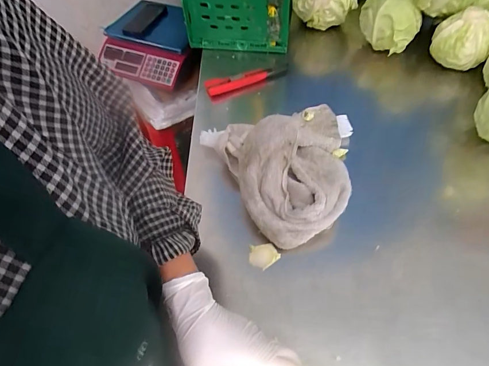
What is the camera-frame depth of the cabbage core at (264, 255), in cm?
47.7
